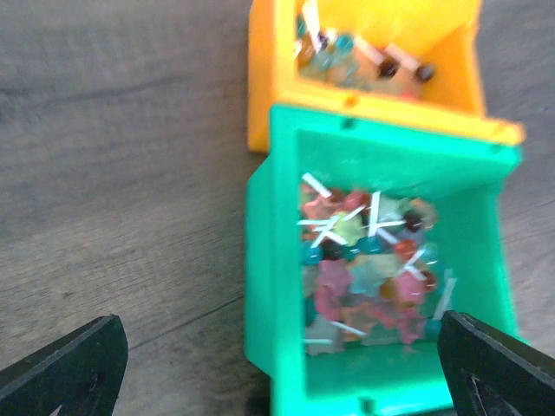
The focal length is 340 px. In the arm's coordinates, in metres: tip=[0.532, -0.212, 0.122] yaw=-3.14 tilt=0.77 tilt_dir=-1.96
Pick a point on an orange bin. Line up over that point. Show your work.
Orange bin: pixel (436, 30)
Where the gripper would land: (219, 319)
Error right in the image ≈ 0.142 m
Error up in the image ≈ 0.200 m
Image right, in the arm's axes = (cos(yaw), sin(yaw)) = (cos(-3.14), sin(-3.14)) = (-1.000, -0.002)
Image up, in the arm's axes = (-sin(yaw), cos(yaw)) = (0.002, -1.000)
Move = error right × image right + error up × image up = 0.142 × (-1.000, -0.002) + 0.200 × (0.002, -1.000) = (-0.142, -0.200) m
New position = tip + move = (0.532, -0.212) + (-0.142, -0.200) = (0.390, -0.412) m
Length of the move = √((-0.142)² + (-0.200)²) = 0.245 m
Lined up already (within 0.02 m)? 0.245 ≥ 0.02, so no
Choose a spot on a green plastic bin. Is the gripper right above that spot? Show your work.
Green plastic bin: pixel (460, 173)
Where the gripper would land: (219, 319)
Error right in the image ≈ 0.125 m
Error up in the image ≈ 0.081 m
Image right, in the arm's axes = (cos(yaw), sin(yaw)) = (cos(-3.14), sin(-3.14)) = (-1.000, -0.002)
Image up, in the arm's axes = (-sin(yaw), cos(yaw)) = (0.002, -1.000)
Move = error right × image right + error up × image up = 0.125 × (-1.000, -0.002) + 0.081 × (0.002, -1.000) = (-0.125, -0.081) m
New position = tip + move = (0.532, -0.212) + (-0.125, -0.081) = (0.407, -0.293) m
Length of the move = √((-0.125)² + (-0.081)²) = 0.149 m
Lined up (within 0.02 m)? 0.149 ≥ 0.02, so no
